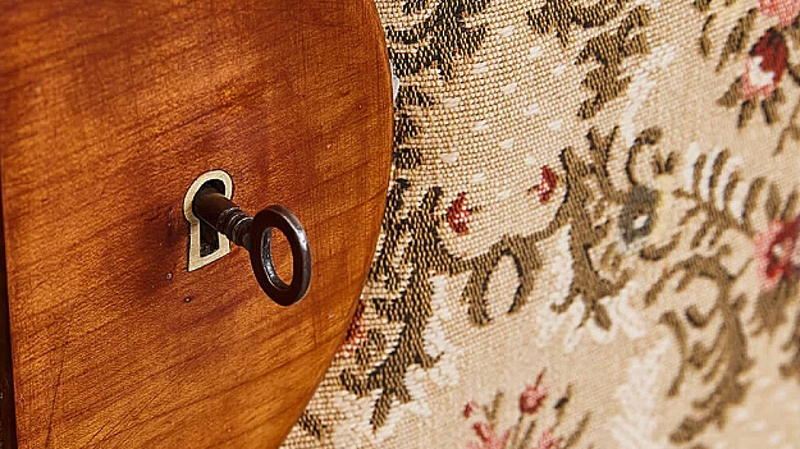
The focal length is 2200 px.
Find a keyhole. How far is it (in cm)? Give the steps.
Position in the image: (202, 230)
Opposite edges: (199, 267), (211, 172)
Size in the image = sqrt((211 - 199)^2 + (267 - 172)^2) = 96 px
Physical size: about 2.4 cm
Distance = focal length * physical size / size in the image = 2200 * 2.4 / 96 = 55.0 cm
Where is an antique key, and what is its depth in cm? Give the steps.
Position in the image: (261, 242)
Opposite edges: (204, 187), (306, 284)
Size in the image = sqrt((306 - 204)^2 + (284 - 187)^2) = 141 px
Physical size: about 3.3 cm
Distance = focal length * physical size / size in the image = 2200 * 3.3 / 141 = 51.5 cm
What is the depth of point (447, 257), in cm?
59.5
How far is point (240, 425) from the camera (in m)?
0.573
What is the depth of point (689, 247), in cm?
65.6
